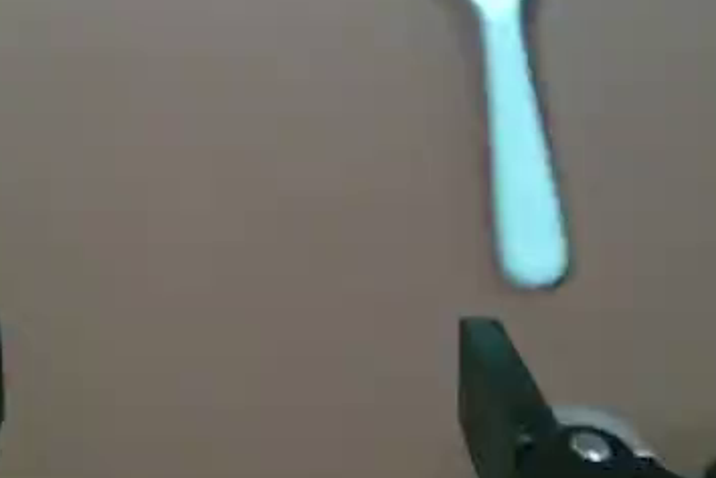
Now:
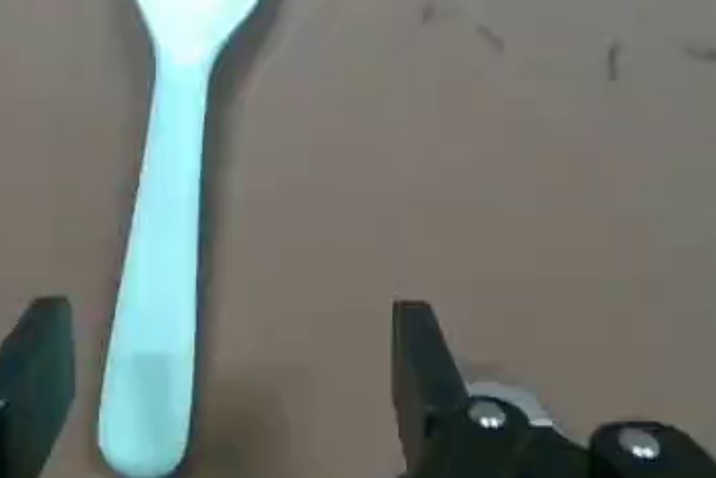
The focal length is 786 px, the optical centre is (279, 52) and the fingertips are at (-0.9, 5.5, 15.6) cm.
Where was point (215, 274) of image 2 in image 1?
[555, 132]
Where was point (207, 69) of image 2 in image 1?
[514, 13]
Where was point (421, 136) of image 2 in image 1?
[673, 17]
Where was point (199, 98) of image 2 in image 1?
[514, 30]
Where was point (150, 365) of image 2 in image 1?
[529, 206]
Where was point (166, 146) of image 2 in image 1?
[501, 61]
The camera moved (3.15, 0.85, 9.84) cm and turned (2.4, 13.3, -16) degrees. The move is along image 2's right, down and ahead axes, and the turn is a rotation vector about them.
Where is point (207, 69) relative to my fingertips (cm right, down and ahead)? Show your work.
Same point in image 1: (514, 13)
Lens distortion: small
With the camera's turn undone = (514, 13) rotated by (-2.4, -13.3, 16) degrees = (324, 85)
Shift in x = 324 − 207 = 117 px
Pixels from centre = 324 − 279 = 45 px
Depth = (focal length × move right − pixels from centre × move ahead) / shift = (786 × 3.15 − 45 × 9.84) / 117 = (2475.9 − 442.8) / 117 = 2033.1 / 117 = 17.4 cm
Right of the camera = (x − centre x) × depth / focal length = (207 − 279) × 17.4 / 786 = -1.6 cm
Down from the camera = (y − centre y) × depth / focal length = (69 − 52) × 17.4 / 786 = 0.4 cm
Offset = (right, down, depth) − fingertips = (-1.6, 0.4, 17.4) − (-0.9, 5.5, 15.6) = (-0.7, -5.1, 1.8) cm
Would the fingertips close on that exact spot? no
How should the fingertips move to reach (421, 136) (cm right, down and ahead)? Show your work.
Same point in image 1: (673, 17)
Lens distortion: small, but the point shifts too little to triangulate reliably
Depth ≈ 17.9 cm
Right of the camera = (x − centre x) × depth / focal length = (421 − 279) × 17.9 / 786 = 3.2 cm
Down from the camera = (y − centre y) × depth / focal length = (136 − 52) × 17.9 / 786 = 1.9 cm
Offset = (right, down, depth) − fingertips = (3.2, 1.9, 17.9) − (-0.9, 5.5, 15.6) = (4.1, -3.6, 2.3) cm
Would the fingertips close on that exact spot? no
